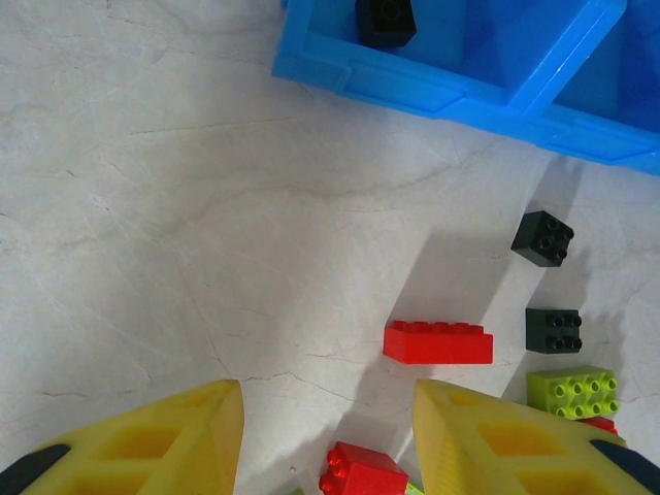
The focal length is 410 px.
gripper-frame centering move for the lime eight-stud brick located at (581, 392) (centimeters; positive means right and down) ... (18.5, 14.7)
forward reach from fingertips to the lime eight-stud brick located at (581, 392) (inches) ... 5.7
